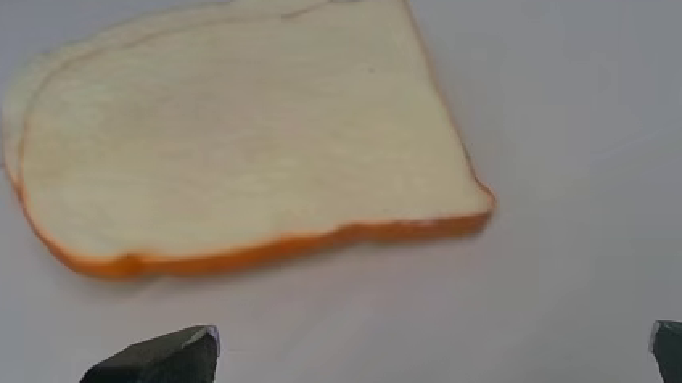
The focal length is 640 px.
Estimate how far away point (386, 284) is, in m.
0.19
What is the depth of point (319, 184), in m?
0.21
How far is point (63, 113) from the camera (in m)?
0.22
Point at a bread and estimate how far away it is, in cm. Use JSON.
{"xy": [211, 147], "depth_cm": 20.9}
